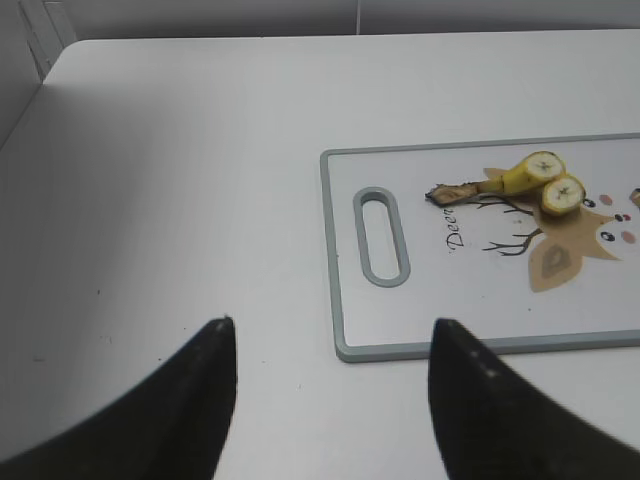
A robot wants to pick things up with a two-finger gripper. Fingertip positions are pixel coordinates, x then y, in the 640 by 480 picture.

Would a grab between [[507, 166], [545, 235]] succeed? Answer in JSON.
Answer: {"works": true}

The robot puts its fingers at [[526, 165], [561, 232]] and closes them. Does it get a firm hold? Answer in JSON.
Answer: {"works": true}

